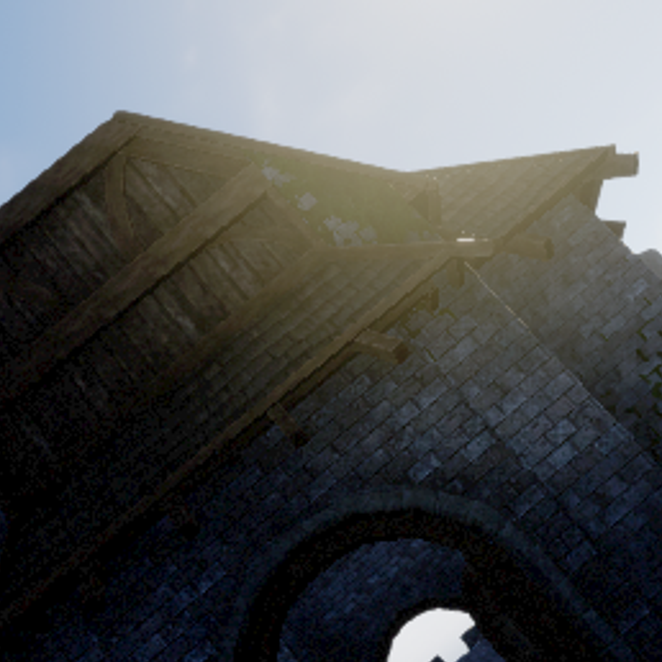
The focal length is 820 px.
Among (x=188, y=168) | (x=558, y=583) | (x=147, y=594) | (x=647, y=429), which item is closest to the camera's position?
(x=558, y=583)

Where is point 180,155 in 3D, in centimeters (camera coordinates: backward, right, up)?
(-1006, -168, 188)

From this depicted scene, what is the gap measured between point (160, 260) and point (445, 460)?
3.87 meters

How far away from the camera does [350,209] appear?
9371mm

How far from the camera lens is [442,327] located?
28.4ft

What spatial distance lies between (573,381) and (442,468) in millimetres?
1565

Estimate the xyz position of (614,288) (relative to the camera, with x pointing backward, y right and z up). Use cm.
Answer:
(-1174, 396, 55)

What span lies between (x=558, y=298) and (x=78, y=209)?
637 cm

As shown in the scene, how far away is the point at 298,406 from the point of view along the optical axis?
8.65 metres

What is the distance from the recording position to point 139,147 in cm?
1019

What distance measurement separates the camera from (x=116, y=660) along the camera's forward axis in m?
7.92

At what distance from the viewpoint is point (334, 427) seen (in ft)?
27.9

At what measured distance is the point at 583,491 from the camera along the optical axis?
776 cm

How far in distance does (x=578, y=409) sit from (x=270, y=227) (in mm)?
3901

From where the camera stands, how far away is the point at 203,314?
9306 mm

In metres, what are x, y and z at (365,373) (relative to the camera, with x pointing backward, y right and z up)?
(-8.67, 0.36, -0.46)

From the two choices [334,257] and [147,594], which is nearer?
[147,594]

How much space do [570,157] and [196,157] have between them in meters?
5.38

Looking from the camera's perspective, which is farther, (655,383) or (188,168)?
(655,383)

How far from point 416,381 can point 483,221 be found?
4400 mm

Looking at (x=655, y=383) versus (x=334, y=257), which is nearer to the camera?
(x=334, y=257)

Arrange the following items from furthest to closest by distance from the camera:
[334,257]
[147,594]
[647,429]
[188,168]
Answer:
1. [647,429]
2. [188,168]
3. [334,257]
4. [147,594]

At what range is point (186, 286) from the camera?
9.48 meters
